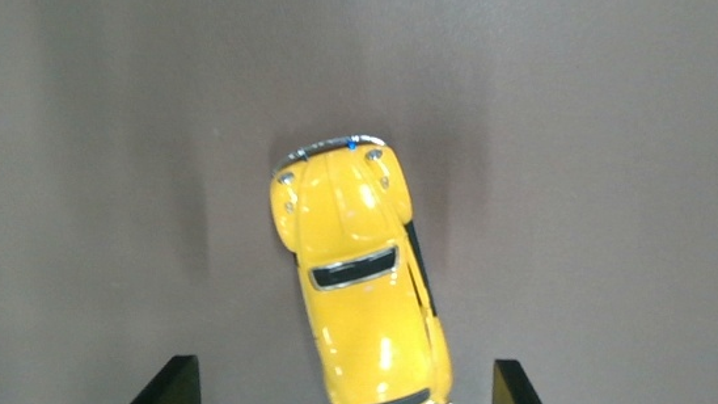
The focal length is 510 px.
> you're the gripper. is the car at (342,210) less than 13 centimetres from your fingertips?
Yes.
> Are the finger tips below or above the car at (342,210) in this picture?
Below.
